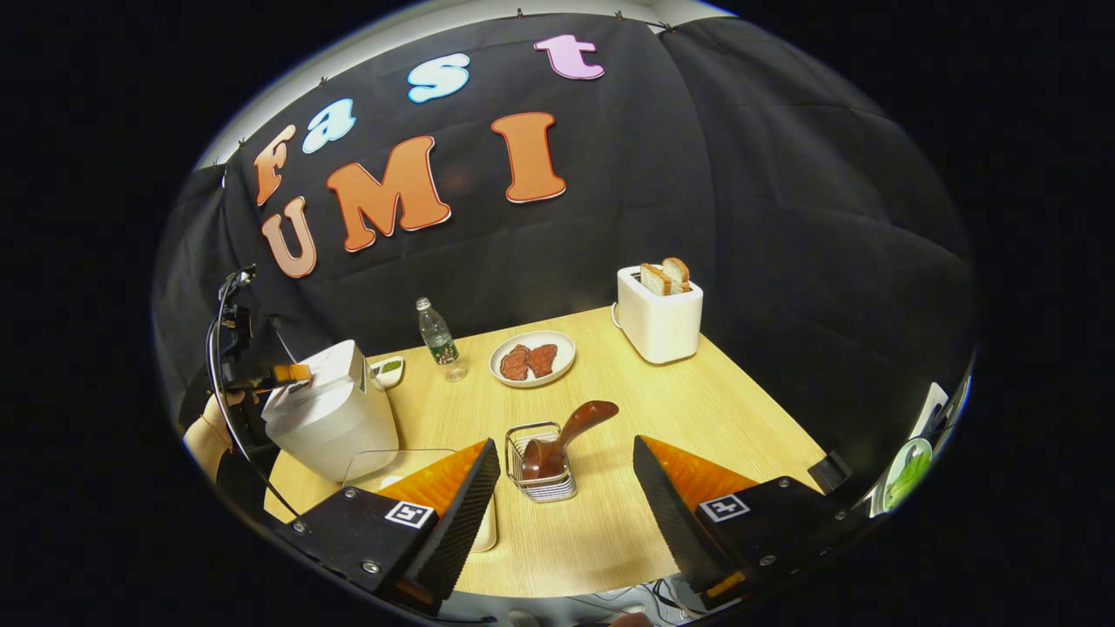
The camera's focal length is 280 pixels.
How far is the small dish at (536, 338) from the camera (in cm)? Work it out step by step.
Actual size ≈ 20.2 cm
Edges: (489, 370), (575, 348)
Size in the image = √((575 − 489)² + (370 − 348)²) = 89 px
Distance = focal length × actual size / size in the image = 280 × 20.2 / 89 = 63.6 cm
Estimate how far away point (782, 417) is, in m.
0.316
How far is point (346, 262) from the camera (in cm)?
65.0
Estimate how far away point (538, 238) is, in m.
0.725
